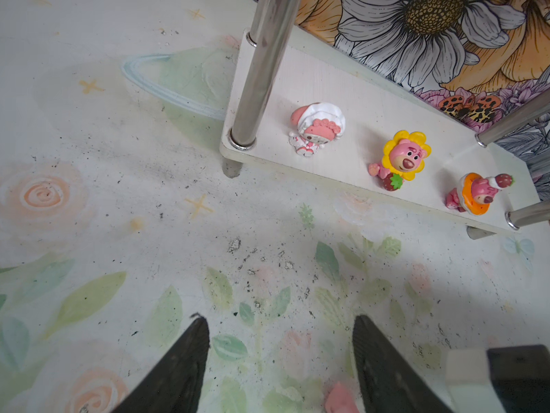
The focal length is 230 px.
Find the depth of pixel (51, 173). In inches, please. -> 9.2in
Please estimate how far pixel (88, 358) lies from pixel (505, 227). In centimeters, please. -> 55.6cm
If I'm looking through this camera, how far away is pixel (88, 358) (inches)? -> 7.8in
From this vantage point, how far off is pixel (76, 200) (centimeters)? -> 23.4cm
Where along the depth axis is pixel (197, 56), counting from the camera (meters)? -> 0.352m
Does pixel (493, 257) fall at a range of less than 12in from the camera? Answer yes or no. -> no
